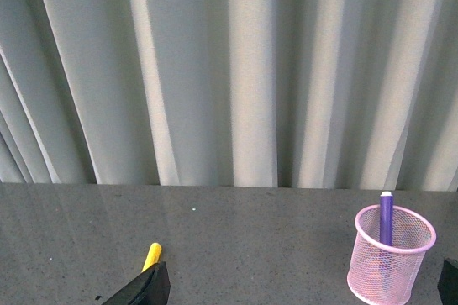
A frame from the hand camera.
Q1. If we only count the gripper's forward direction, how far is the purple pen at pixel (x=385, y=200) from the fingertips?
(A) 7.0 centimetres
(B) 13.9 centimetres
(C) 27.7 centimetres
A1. C

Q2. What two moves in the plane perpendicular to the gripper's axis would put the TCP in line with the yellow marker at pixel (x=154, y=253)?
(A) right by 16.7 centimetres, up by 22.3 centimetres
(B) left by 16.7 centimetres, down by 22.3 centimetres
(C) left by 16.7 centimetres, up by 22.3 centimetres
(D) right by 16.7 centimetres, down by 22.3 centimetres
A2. B

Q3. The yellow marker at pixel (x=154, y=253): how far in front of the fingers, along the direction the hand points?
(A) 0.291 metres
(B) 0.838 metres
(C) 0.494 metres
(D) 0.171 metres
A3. A

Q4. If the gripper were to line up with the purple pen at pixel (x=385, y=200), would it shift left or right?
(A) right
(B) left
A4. A

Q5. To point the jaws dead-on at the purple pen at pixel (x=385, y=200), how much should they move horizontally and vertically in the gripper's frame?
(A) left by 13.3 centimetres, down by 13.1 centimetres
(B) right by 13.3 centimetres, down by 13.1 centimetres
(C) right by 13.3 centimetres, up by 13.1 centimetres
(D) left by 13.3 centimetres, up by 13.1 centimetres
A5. B

